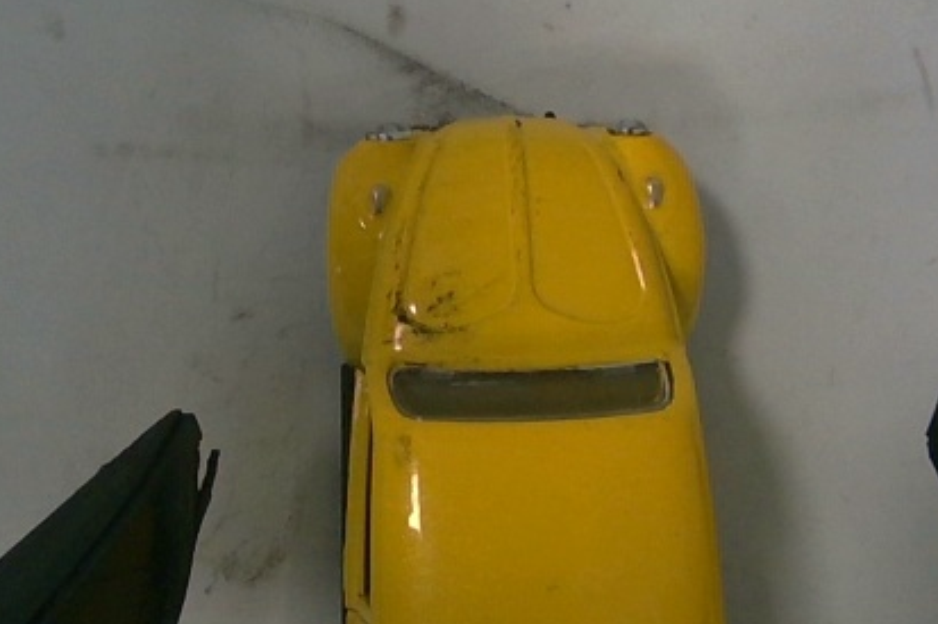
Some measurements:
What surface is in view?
A smudged, light grey surface

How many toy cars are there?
There is one toy car.

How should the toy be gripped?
Gently, by both sides of the body

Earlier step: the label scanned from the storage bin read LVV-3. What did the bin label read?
LVV-3

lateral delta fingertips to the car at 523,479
left: 0.001 m

